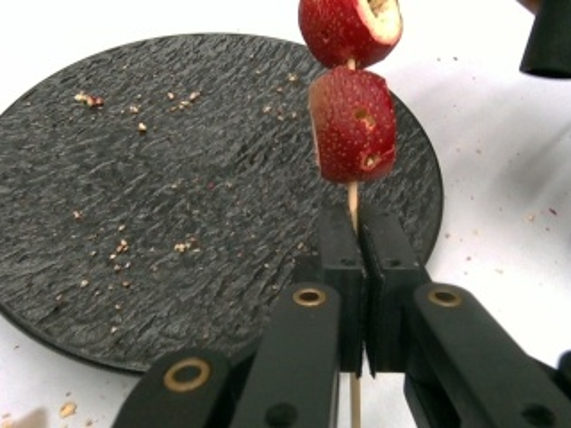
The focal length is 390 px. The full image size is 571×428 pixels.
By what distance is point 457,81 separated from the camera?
27.5 centimetres

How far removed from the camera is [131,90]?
8.59 inches

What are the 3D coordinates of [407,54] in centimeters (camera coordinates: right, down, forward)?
(9.5, -12.4, 29.4)

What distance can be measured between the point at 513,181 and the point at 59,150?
0.238 meters

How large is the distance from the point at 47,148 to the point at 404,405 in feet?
0.618

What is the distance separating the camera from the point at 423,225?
164mm

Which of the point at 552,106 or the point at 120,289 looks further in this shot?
the point at 552,106

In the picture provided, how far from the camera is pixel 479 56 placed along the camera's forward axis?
0.300m

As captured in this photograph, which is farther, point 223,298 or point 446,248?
point 446,248

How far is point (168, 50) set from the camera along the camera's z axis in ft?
0.775

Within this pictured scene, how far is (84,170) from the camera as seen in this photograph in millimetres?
183

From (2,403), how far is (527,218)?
0.240 m

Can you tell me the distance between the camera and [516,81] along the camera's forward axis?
0.921 ft

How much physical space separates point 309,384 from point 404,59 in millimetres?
289

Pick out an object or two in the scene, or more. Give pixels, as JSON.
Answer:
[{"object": "wooden skewer", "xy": [350, 202]}]

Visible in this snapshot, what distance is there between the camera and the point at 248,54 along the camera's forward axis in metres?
0.242

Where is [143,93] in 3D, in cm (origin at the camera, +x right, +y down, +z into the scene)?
(-7.8, -6.7, 21.9)

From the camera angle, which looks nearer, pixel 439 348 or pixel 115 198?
pixel 439 348
